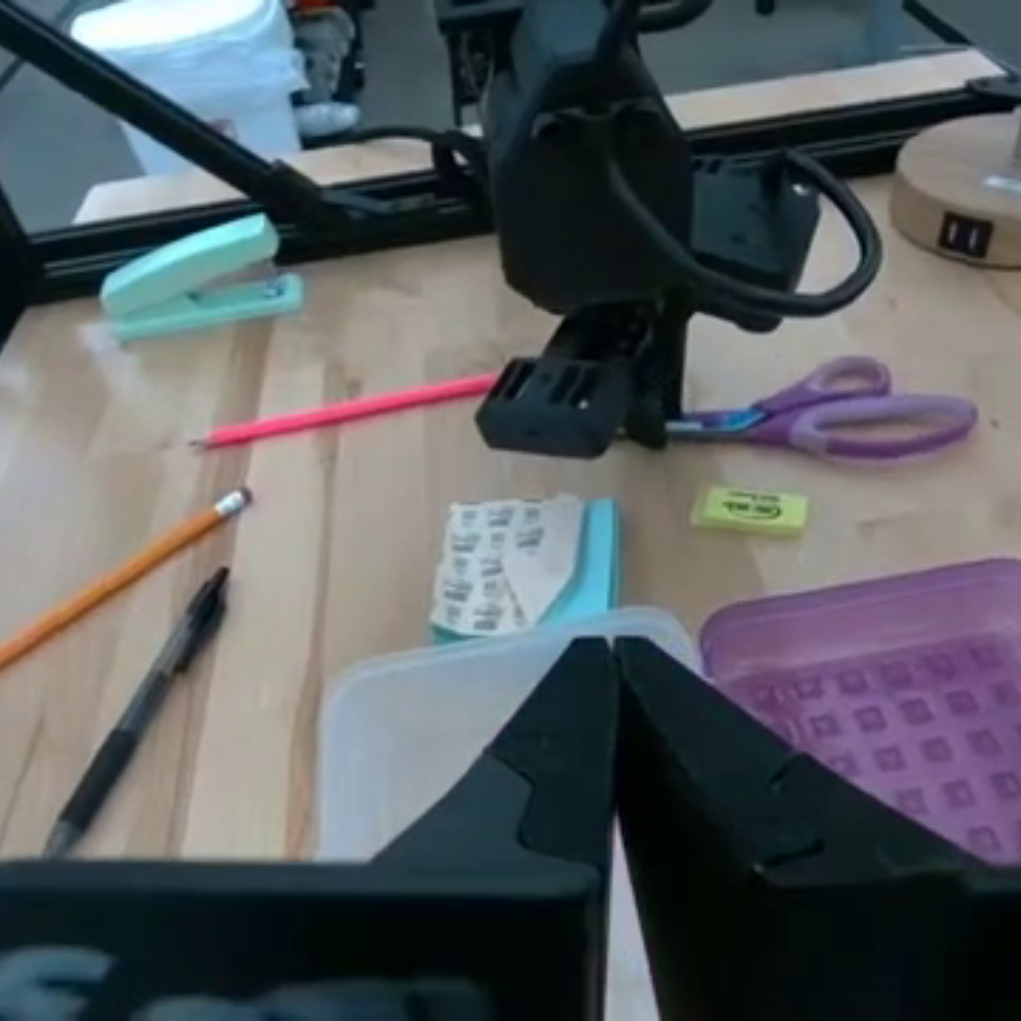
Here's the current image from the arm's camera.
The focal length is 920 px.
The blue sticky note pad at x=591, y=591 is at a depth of 14.7 in.
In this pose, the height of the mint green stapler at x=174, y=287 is 1.8 in.
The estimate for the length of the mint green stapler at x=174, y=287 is 3.9 in.
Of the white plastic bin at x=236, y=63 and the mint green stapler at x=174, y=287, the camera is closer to the mint green stapler.
